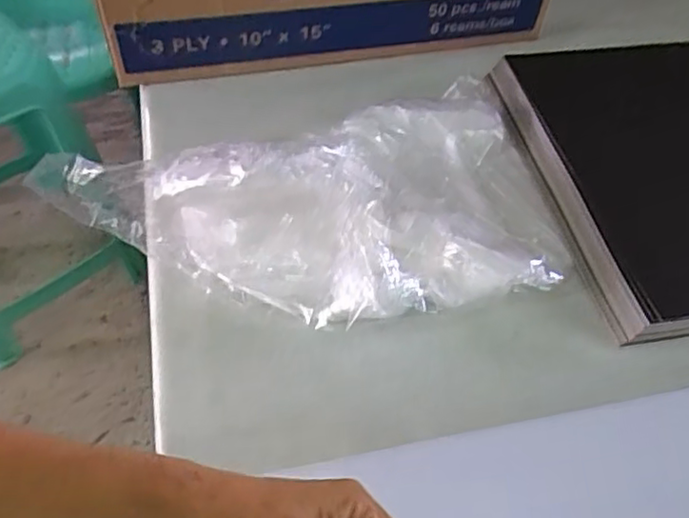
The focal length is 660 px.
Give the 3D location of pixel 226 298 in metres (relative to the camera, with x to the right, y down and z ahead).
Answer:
(-0.101, 0.034, 0.566)

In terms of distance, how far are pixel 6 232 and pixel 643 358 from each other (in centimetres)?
174.6

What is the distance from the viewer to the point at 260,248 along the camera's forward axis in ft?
1.99

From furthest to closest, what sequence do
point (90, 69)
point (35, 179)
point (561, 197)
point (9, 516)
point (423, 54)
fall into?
1. point (90, 69)
2. point (423, 54)
3. point (561, 197)
4. point (35, 179)
5. point (9, 516)

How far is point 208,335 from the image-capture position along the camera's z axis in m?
0.55

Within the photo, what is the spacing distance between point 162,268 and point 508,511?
0.35 meters

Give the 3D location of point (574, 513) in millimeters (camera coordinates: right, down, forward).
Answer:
(179, 198, 501)

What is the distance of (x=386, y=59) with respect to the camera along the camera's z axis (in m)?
0.81

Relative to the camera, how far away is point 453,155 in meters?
0.69

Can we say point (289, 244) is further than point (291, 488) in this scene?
Yes

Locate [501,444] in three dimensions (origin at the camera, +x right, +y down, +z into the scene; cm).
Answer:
(12.3, 14.5, 50.8)

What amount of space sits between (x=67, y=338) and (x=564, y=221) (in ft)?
4.22

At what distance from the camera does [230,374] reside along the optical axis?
537 mm

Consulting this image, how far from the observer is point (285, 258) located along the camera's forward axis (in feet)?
1.91

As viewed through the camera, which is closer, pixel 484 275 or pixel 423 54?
pixel 484 275

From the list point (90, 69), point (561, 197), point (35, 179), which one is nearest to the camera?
point (35, 179)

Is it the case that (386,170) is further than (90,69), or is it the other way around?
(90,69)

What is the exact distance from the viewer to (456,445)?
1.662ft

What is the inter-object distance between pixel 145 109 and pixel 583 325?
0.52 m

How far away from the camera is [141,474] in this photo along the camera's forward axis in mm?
320

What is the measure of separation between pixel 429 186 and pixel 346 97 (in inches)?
8.30

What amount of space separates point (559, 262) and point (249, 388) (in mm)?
319

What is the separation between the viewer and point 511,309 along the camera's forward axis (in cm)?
58.9
